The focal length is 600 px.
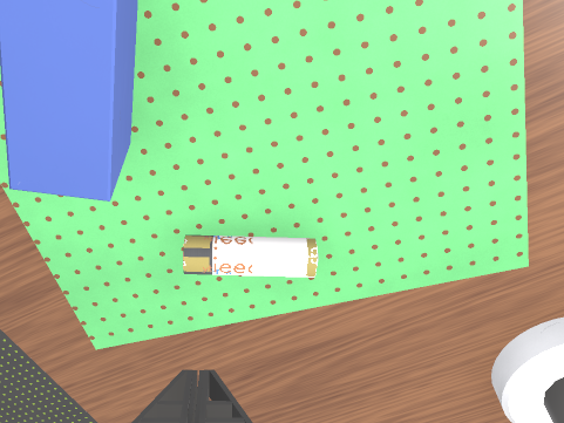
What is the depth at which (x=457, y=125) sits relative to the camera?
29.6 cm

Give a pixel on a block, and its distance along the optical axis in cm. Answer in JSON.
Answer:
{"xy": [67, 65], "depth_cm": 21.3}

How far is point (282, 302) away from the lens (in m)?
0.357

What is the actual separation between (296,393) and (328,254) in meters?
0.120

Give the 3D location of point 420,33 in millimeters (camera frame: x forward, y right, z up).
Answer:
(269, 61, 79)

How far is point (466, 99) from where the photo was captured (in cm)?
28.9

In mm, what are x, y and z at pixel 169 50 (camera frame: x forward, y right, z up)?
(267, -51, 73)

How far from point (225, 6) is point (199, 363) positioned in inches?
9.03

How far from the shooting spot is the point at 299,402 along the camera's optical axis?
41.2cm

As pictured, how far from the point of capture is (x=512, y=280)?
35.7 cm

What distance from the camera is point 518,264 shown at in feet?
1.142

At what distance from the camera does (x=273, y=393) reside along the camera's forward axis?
0.406 metres

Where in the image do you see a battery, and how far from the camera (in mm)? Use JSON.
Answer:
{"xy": [250, 256], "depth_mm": 312}

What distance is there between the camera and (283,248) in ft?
1.033
